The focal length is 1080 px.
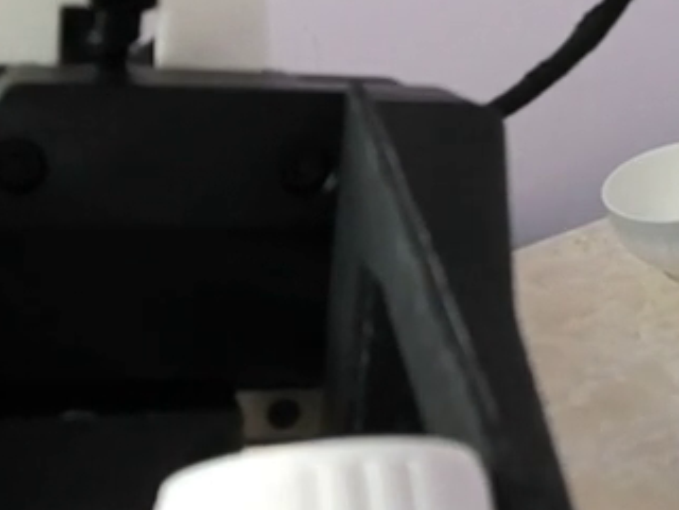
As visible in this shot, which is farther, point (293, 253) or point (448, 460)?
point (293, 253)

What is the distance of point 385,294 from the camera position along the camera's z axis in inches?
5.18

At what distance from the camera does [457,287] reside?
0.11 metres

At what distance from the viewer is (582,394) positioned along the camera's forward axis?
0.63m

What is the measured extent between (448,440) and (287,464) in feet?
0.10

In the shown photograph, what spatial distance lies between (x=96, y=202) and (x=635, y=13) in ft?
2.47

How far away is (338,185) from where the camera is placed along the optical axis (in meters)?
0.15

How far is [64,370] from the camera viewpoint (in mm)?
149

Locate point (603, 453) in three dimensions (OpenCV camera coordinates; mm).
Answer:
(145, 109, 581)

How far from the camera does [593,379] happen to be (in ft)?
2.11

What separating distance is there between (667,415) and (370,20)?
360 millimetres

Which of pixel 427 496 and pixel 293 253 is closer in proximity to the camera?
pixel 427 496

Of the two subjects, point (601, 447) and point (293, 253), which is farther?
point (601, 447)

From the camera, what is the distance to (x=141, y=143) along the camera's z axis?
141 millimetres

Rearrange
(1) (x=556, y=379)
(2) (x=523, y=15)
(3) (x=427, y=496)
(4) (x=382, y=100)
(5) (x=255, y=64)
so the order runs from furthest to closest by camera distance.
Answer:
(2) (x=523, y=15) > (1) (x=556, y=379) > (5) (x=255, y=64) > (4) (x=382, y=100) > (3) (x=427, y=496)

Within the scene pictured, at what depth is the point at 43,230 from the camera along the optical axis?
141 millimetres

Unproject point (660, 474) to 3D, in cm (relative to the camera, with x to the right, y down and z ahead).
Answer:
(16.8, 11.5, 55.1)

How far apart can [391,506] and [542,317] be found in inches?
25.77

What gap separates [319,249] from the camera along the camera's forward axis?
15.4 centimetres

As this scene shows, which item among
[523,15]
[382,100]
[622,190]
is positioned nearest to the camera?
[382,100]

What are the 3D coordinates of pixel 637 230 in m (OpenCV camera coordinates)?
(0.192, -0.015, 0.685)

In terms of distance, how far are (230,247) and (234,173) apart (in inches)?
0.43

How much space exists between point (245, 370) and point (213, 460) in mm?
14
